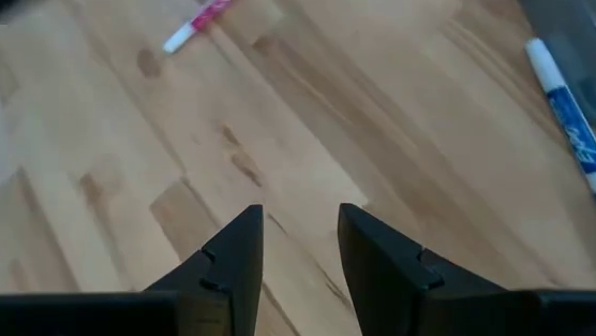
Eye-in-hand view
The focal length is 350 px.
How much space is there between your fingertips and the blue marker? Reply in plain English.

It's 17.4 centimetres.

